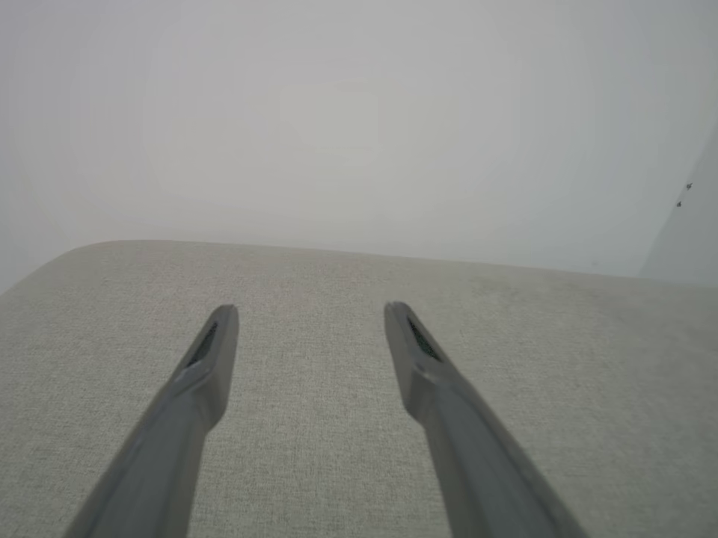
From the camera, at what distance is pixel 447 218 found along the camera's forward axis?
0.70m

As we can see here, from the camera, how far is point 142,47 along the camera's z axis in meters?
0.49

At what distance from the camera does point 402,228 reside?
0.69 m

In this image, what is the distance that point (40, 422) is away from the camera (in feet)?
0.72

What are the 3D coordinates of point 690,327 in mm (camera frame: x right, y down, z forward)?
(320, 57, 384)

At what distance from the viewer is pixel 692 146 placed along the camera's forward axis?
0.69 meters

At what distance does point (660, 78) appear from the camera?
625mm

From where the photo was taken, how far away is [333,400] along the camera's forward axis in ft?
0.87

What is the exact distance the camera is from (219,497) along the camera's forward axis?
0.20 meters

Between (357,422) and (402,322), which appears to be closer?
(402,322)

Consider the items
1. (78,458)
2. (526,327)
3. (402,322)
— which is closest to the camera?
(402,322)

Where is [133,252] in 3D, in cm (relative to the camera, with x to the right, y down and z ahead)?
(-29.5, -2.2, 45.1)

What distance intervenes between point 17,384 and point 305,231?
48.1 cm

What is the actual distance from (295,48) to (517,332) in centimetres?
48.4

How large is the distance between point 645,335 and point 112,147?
2.439 ft

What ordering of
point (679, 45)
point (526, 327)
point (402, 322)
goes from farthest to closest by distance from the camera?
point (679, 45) → point (526, 327) → point (402, 322)

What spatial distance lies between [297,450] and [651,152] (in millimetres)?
789

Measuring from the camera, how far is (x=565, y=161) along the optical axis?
26.61 inches

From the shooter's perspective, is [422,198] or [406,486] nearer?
[406,486]

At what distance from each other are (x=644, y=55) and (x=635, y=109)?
0.08 meters

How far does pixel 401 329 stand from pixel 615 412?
278 millimetres

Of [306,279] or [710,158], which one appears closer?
[306,279]

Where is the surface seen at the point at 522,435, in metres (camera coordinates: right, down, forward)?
(0.108, 0.110, 0.260)
